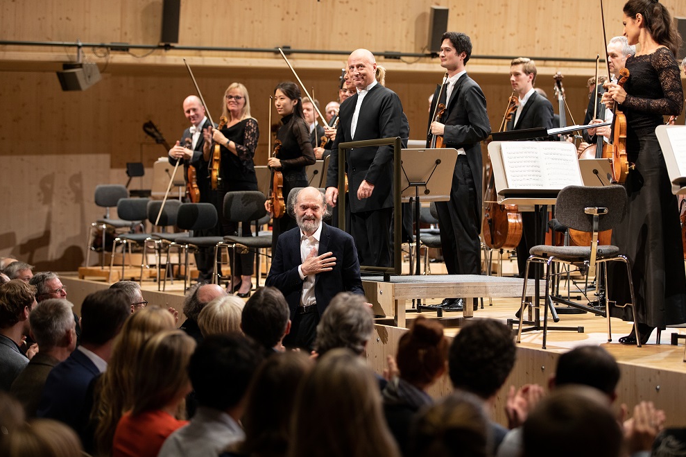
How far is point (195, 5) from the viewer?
71.5 feet

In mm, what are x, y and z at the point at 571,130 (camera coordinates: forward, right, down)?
(11398, 1491, -639)

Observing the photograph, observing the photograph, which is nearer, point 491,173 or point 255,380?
point 255,380

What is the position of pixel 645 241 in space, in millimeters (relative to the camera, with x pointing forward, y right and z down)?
(9250, 1603, 70)

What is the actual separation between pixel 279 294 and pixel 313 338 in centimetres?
303

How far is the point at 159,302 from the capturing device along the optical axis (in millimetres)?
14993

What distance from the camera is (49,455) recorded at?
343 centimetres

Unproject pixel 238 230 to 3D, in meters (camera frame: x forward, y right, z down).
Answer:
(14.66, -0.88, 0.02)

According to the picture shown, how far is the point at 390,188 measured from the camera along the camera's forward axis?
10640mm

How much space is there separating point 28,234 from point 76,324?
48.1 feet

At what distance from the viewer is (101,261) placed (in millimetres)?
22063

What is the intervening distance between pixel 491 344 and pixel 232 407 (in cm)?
80

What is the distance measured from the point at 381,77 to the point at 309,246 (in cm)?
338

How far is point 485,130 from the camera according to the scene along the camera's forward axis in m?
12.1

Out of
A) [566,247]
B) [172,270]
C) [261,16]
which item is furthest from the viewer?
[261,16]

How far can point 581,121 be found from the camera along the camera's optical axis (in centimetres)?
2794

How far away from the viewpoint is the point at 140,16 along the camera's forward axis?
21.4 meters

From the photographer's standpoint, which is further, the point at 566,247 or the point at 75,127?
the point at 75,127

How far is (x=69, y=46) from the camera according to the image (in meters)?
20.9

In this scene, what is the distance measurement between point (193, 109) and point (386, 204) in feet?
19.2

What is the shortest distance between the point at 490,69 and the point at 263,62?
3.17 metres

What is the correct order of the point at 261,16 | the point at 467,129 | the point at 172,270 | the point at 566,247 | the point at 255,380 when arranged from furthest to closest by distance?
the point at 261,16, the point at 172,270, the point at 467,129, the point at 566,247, the point at 255,380

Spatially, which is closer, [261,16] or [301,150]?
[301,150]
